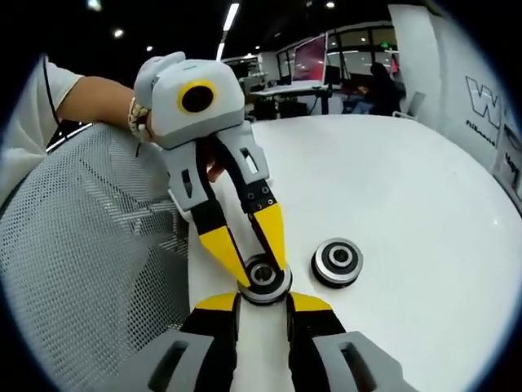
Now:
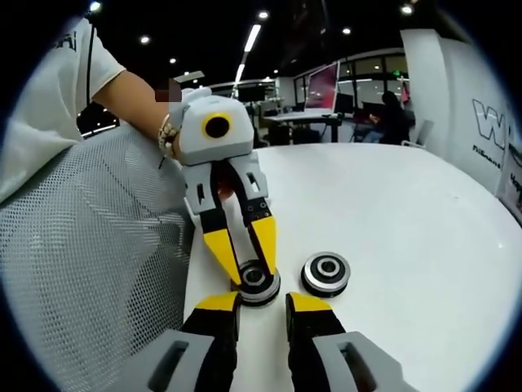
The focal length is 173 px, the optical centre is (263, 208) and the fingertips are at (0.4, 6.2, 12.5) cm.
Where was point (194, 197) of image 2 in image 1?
[180, 188]
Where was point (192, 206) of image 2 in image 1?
[179, 200]
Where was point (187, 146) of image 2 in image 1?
[162, 128]
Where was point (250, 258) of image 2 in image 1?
[256, 252]
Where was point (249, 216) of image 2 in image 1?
[250, 206]
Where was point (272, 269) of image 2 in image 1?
[282, 265]
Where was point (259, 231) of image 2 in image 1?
[264, 223]
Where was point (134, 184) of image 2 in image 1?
[116, 179]
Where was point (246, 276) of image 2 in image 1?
[254, 275]
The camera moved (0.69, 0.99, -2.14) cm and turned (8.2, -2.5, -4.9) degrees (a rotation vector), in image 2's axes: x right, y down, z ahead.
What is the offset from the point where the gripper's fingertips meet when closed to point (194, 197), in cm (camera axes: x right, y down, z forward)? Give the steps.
Match in image 1: (180, 188)
Lens distortion: too large to triangulate
Depth by eye: about 14.9 cm
Right of the camera: about -6.3 cm
Down from the camera: about -1.0 cm
Offset = (right, down, depth) - fingertips = (-6.3, -1.0, 14.9) - (0.4, 6.2, 12.5) = (-6.7, -7.2, 2.4) cm
Is that point where the fingertips would close? no
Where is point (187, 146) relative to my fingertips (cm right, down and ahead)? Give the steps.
Match in image 1: (162, 128)
Lens distortion: too large to triangulate
Depth by eye: about 13.2 cm
Right of the camera: about -6.6 cm
Down from the camera: about -5.4 cm
Offset = (right, down, depth) - fingertips = (-6.6, -5.4, 13.2) - (0.4, 6.2, 12.5) = (-7.0, -11.6, 0.7) cm
Is that point where the fingertips would close? no
